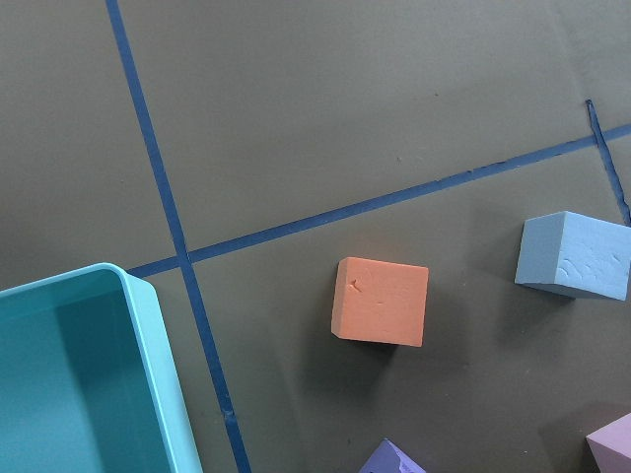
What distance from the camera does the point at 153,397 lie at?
0.28 m

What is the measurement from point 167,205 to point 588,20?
0.44 m

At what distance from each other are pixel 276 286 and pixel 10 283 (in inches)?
8.48

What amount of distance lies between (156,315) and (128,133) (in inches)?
6.28

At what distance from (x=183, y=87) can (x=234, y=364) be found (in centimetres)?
24.3

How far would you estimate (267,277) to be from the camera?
0.39 meters

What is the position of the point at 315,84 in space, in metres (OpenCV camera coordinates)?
(0.000, -0.140, 0.414)

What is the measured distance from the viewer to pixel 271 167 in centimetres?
40.2

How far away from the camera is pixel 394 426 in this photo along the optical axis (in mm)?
390

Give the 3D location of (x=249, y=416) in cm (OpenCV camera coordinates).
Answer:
(-5.5, 14.7, 37.9)

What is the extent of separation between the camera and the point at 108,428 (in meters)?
0.36

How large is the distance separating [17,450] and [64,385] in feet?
0.20

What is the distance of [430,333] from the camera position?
401mm

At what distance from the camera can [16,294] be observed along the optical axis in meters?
0.28

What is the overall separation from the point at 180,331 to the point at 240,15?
0.28m

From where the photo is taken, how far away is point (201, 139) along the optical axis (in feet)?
1.31

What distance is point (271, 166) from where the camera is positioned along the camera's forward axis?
1.319ft

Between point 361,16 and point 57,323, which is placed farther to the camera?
point 361,16

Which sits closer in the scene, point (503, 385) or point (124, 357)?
point (124, 357)

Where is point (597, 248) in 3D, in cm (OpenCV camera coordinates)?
(22.3, 0.8, 36.3)
